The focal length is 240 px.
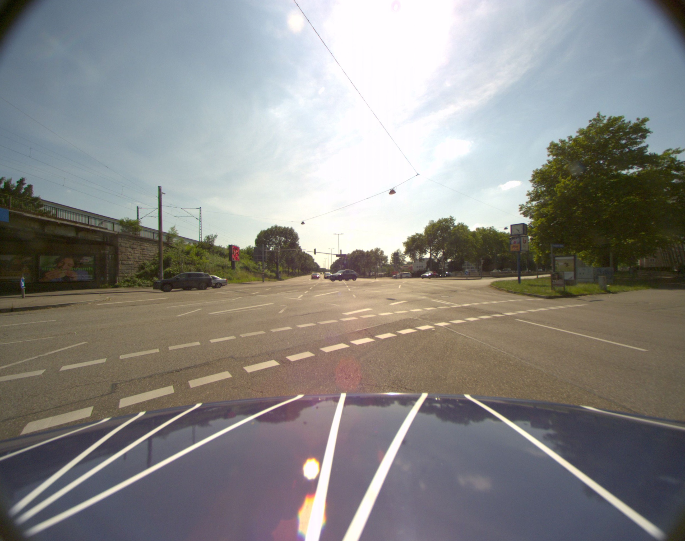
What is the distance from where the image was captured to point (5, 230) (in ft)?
66.9

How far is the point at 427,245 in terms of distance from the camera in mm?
79399

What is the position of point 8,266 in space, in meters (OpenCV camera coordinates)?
(-30.23, -0.63, 21.68)

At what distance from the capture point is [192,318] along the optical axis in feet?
27.8

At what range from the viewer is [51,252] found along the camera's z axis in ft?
76.7

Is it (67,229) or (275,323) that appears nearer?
(275,323)

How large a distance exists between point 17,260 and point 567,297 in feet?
141

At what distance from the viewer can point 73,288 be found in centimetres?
2434

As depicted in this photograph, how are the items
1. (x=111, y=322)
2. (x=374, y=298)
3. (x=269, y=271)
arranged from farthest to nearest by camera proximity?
(x=269, y=271) > (x=374, y=298) > (x=111, y=322)

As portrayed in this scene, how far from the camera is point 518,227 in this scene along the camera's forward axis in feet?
68.5

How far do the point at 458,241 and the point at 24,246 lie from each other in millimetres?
73605

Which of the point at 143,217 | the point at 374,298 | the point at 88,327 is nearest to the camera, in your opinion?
the point at 88,327

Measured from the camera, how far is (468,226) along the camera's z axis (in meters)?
76.7

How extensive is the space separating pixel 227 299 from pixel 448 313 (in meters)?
11.8

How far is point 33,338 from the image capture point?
627 centimetres

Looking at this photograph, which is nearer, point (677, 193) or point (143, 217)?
point (677, 193)

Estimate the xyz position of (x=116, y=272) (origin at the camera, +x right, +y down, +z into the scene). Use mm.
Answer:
(-25535, -115, 26985)

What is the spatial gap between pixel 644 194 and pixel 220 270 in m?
50.6

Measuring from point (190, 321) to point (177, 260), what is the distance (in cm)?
3080

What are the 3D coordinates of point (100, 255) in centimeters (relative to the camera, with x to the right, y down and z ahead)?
(-2585, -187, 2560)

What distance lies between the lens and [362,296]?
14334mm

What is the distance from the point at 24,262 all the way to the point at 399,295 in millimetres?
33913

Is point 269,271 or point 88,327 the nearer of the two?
point 88,327
